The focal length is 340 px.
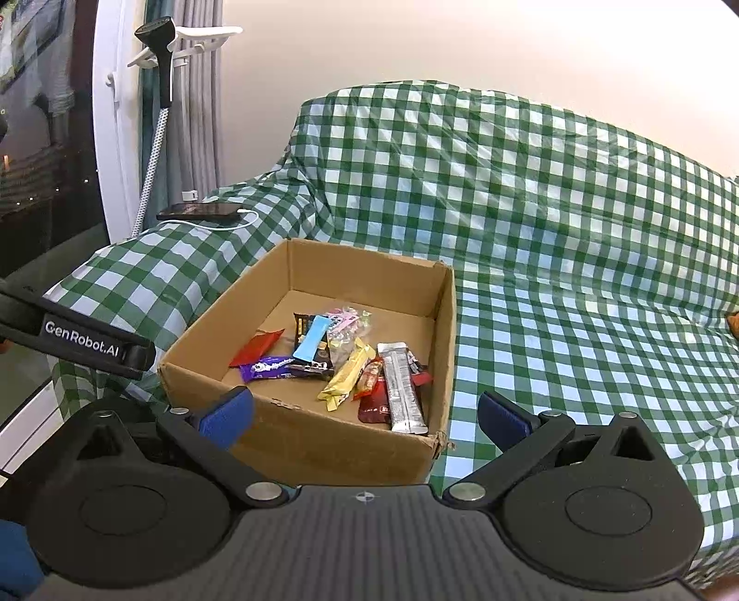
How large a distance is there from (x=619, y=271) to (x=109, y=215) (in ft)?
5.084

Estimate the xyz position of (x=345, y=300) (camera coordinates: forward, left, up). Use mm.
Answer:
(599, 35, 16)

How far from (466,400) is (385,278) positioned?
23.2 centimetres

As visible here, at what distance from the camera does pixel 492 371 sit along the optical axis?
0.509 m

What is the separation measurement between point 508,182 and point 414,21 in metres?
0.531

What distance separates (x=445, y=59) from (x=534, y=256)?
570mm

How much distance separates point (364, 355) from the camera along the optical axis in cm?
45.5

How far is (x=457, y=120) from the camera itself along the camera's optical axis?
68.5cm

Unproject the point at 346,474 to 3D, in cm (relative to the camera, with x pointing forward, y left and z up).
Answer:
(29.6, 1.8, -15.3)

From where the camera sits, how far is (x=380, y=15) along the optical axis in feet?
2.298

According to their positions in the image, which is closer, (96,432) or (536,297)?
(96,432)

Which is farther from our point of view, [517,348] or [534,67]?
[534,67]

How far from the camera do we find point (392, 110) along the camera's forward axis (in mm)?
717

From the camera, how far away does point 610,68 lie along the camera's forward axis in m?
0.575

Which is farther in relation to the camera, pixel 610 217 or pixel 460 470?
pixel 610 217

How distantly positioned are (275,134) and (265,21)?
0.406 m

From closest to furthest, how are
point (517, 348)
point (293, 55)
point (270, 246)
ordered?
point (517, 348), point (270, 246), point (293, 55)

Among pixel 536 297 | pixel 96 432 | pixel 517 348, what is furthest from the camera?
pixel 536 297

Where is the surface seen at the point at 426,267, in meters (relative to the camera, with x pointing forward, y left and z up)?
(0.530, -0.094, 0.065)

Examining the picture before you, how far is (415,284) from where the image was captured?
550mm

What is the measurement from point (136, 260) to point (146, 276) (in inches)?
1.58

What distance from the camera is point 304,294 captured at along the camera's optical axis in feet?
1.977

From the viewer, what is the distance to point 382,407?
0.395 meters
